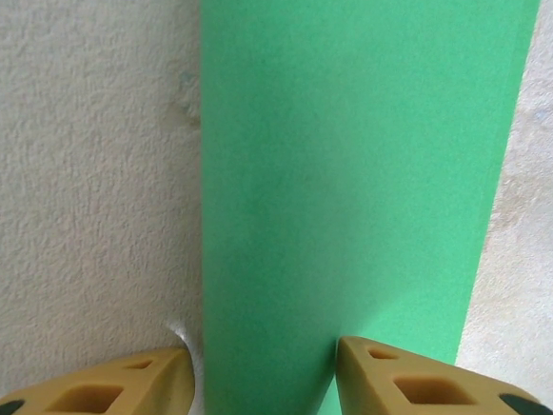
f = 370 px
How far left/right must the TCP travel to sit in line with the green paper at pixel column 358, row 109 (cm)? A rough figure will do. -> right 2 cm
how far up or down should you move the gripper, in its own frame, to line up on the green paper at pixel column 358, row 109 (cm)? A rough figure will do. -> up 6 cm
